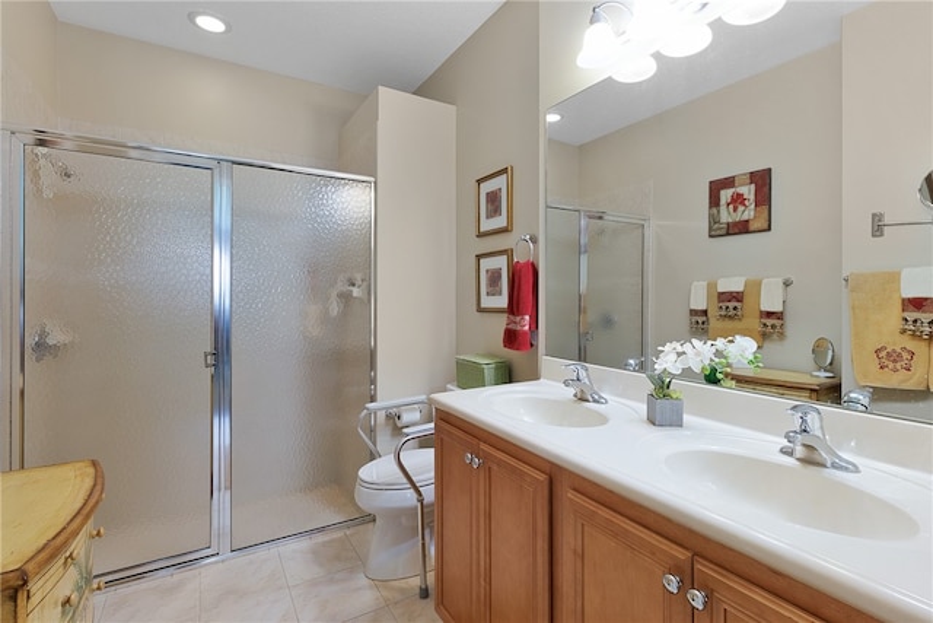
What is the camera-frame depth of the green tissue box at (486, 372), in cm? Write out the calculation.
Opposite edges: (455, 371), (511, 371)
Actual span across the view ≈ 27.1 cm
Apparent span = 511 − 455 = 56 px
Focal length ≈ 420 px
Distance = focal length × actual span ÷ apparent span = 420 × 27.1 ÷ 56 = 203.2 cm
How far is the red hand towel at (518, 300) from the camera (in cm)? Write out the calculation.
Opposite edges: (529, 260), (517, 351)
Actual span across the view ≈ 40.0 cm
Apparent span = √((529 − 517)² + (351 − 260)²) = 92 px
Distance = focal length × actual span ÷ apparent span = 420 × 40.0 ÷ 92 = 182.6 cm
